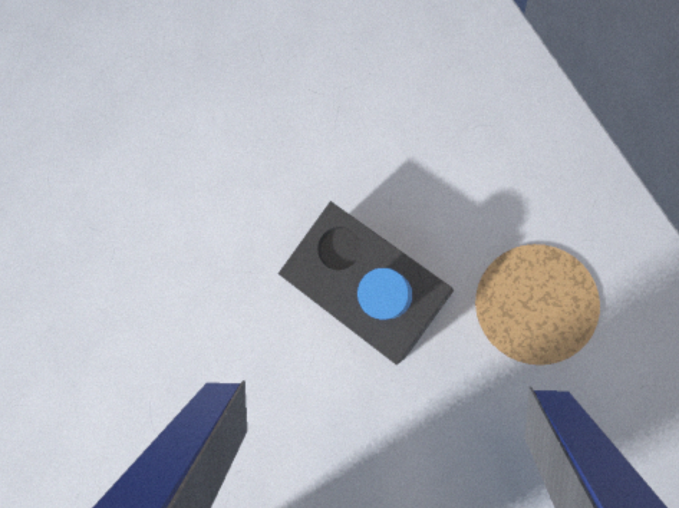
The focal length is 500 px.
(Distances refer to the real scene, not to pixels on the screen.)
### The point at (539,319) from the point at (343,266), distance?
0.144 m

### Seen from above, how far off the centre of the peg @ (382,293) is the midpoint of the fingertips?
0.045 m

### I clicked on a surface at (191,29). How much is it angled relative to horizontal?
0°

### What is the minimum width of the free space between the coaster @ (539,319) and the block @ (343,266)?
0.016 m

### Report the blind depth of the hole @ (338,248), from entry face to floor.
0.009 m

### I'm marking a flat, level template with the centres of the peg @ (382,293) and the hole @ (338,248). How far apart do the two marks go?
0.046 m

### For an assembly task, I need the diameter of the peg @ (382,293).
0.031 m

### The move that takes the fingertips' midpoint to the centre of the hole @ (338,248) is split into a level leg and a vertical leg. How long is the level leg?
0.091 m

